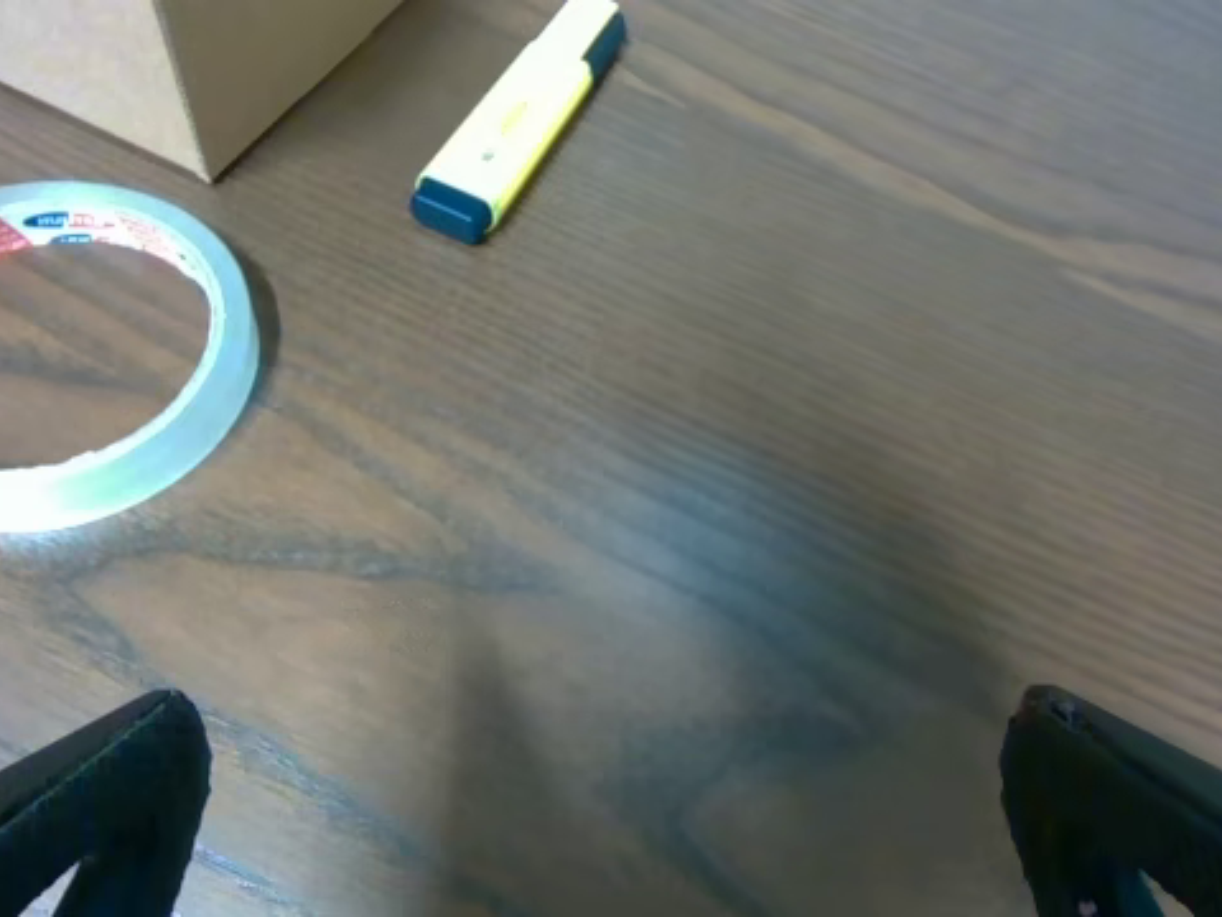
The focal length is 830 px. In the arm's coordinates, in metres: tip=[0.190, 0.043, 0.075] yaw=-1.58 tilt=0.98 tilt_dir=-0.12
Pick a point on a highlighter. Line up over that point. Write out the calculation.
Highlighter: at (477, 177)
Going straight down, the gripper lands at: (524, 840)
Offset right in the image ≈ -0.025 m
Offset up in the image ≈ 0.172 m
Image right, in the arm's axes = (cos(yaw), sin(yaw)) = (cos(-1.58), sin(-1.58)) = (-0.009, -1.000)
Image up, in the arm's axes = (-sin(yaw), cos(yaw)) = (1.000, -0.009)
Move = offset right × image right + offset up × image up = -0.025 × (-0.009, -1.000) + 0.172 × (1.000, -0.009) = (0.172, 0.023) m
Target = tip + move = (0.190, 0.043) + (0.172, 0.023) = (0.362, 0.066) m
Distance to move = √(0.172² + 0.023²) = 0.174 m
Lined up before the move (within 0.02 m)? 0.174 ≥ 0.02, so no
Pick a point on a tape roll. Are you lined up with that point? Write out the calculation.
Tape roll: at (1, 220)
Going straight down, the gripper lands at: (524, 840)
Offset right in the image ≈ -0.143 m
Offset up in the image ≈ 0.140 m
Image right, in the arm's axes = (cos(yaw), sin(yaw)) = (cos(-1.58), sin(-1.58)) = (-0.009, -1.000)
Image up, in the arm's axes = (-sin(yaw), cos(yaw)) = (1.000, -0.009)
Move = offset right × image right + offset up × image up = -0.143 × (-0.009, -1.000) + 0.140 × (1.000, -0.009) = (0.141, 0.142) m
Target = tip + move = (0.190, 0.043) + (0.141, 0.142) = (0.331, 0.185) m
Distance to move = √(0.141² + 0.142²) = 0.200 m
Lined up (within 0.02 m)? 0.200 ≥ 0.02, so no
